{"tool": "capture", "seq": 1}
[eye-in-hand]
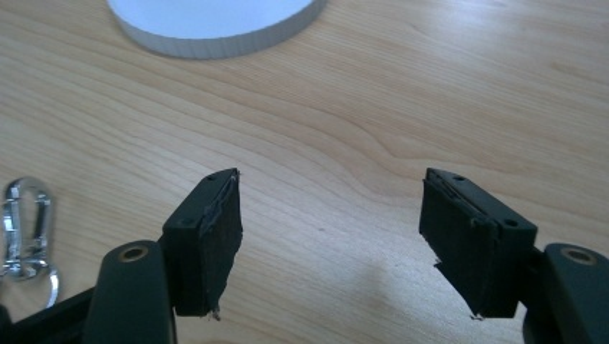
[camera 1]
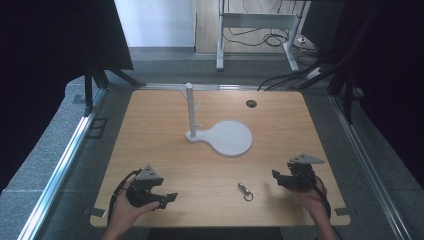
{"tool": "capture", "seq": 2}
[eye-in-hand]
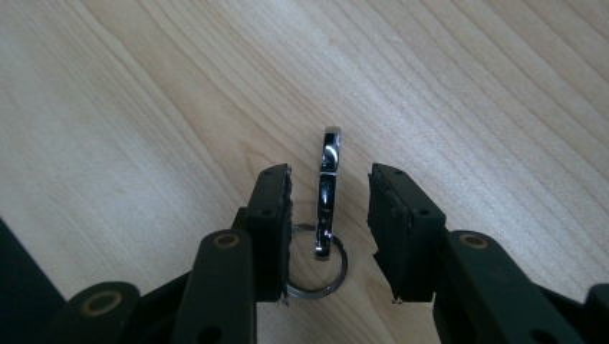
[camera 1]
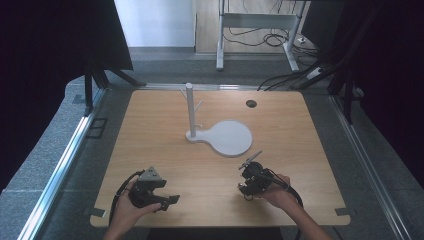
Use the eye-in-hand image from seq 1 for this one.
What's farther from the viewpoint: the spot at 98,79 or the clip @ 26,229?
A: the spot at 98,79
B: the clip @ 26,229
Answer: A
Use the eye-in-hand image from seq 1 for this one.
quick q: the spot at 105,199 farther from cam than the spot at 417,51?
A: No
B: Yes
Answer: A
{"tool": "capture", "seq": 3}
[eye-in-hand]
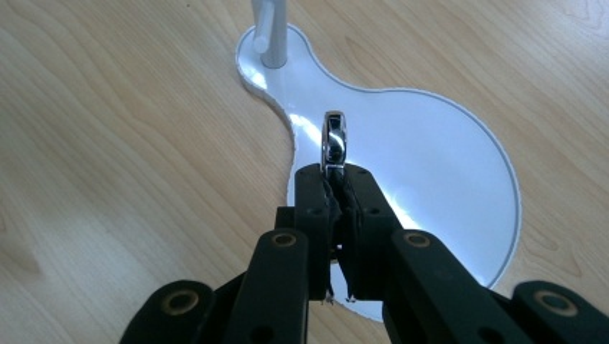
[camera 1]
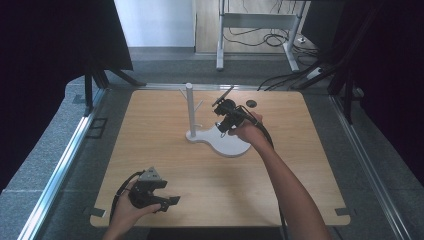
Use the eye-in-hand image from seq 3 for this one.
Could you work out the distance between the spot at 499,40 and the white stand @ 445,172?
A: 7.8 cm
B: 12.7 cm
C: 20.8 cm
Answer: B
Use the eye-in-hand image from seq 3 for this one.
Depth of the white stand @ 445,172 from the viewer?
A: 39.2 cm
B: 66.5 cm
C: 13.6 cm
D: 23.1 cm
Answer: D
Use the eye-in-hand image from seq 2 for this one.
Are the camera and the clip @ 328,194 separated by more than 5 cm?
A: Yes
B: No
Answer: A
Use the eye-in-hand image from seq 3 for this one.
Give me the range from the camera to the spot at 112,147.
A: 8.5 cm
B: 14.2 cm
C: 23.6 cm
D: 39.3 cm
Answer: C
